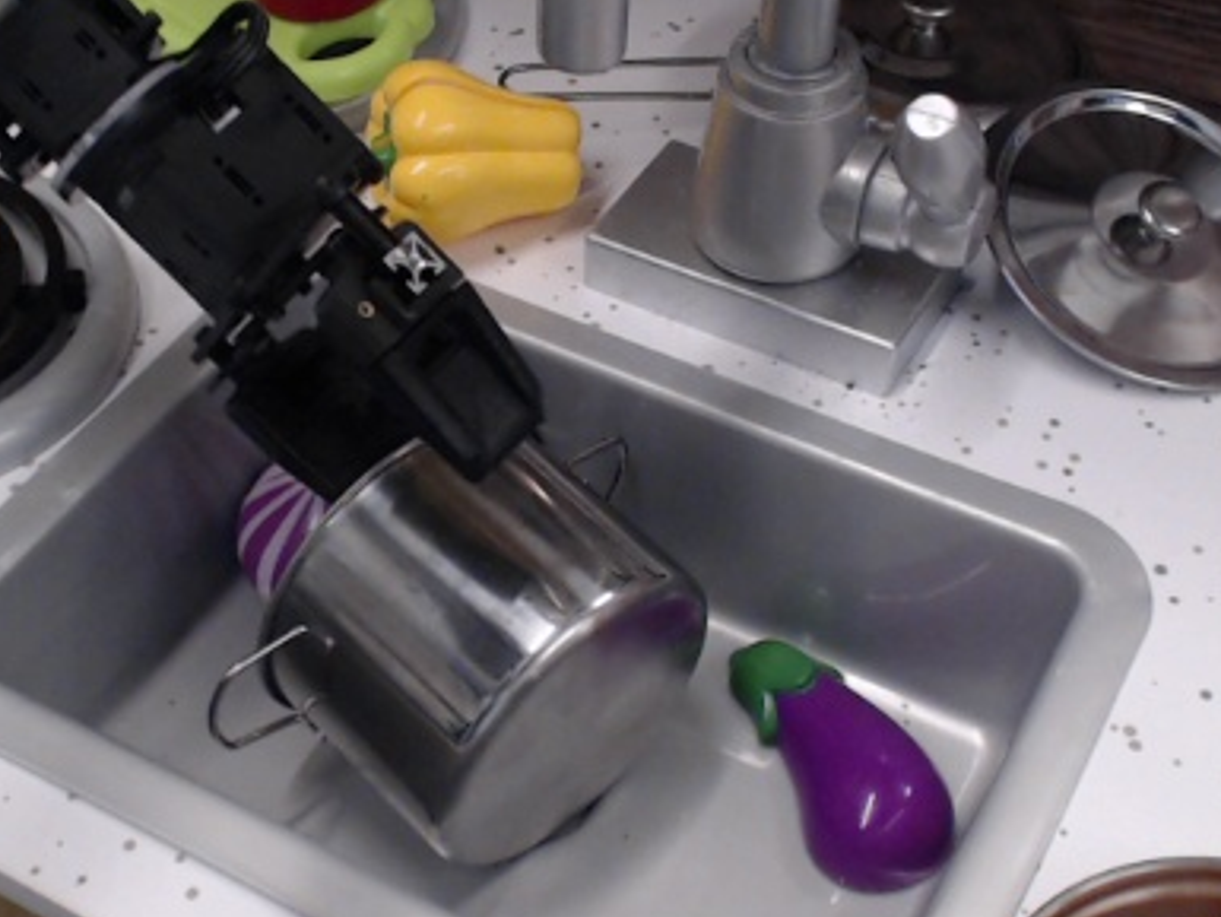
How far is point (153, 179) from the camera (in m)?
0.416
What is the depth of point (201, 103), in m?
0.425
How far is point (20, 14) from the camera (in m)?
0.413
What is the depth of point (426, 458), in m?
0.478
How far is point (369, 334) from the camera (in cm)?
40.1
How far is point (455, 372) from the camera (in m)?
0.417
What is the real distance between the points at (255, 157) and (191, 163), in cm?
1.5
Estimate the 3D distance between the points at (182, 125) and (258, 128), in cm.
1.8
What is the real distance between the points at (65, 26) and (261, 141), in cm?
4.8
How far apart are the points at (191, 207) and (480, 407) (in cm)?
7.6
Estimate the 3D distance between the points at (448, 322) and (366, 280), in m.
0.025
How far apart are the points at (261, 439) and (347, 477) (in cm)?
2.3
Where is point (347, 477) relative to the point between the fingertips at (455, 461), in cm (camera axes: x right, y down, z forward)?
-2.7, 0.4, 1.7
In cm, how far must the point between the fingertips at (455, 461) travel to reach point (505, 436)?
3.3
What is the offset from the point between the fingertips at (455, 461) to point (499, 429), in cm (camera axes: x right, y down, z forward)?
1.1, -0.7, -3.1
